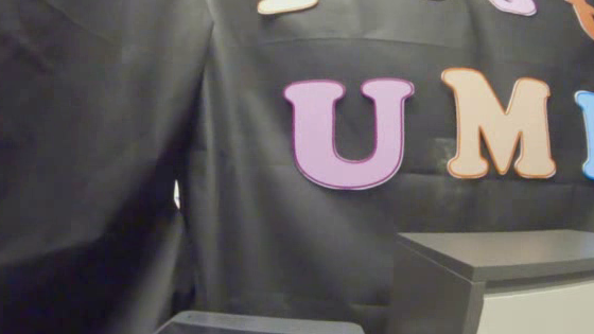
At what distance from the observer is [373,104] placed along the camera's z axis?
2.675 ft

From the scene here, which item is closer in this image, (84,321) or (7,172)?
(7,172)

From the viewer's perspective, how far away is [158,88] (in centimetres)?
64.8

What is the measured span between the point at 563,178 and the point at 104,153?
104.7 centimetres

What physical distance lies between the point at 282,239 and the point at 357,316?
0.980ft

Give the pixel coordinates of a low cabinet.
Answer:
(551, 318)

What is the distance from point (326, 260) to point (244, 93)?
53.0 cm

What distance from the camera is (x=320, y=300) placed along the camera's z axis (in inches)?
31.68

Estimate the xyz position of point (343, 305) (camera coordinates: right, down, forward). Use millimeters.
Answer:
(118, 393, 795)

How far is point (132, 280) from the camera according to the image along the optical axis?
0.574 meters

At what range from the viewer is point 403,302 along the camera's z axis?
0.453m

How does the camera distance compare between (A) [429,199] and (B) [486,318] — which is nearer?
(B) [486,318]

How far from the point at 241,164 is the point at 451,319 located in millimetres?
675

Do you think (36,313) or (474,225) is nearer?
(36,313)

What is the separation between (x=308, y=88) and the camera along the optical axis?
0.855m

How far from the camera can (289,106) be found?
0.870 metres

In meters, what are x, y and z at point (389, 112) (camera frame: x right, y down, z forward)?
(0.220, -0.151, 0.801)

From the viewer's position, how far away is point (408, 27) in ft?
2.690
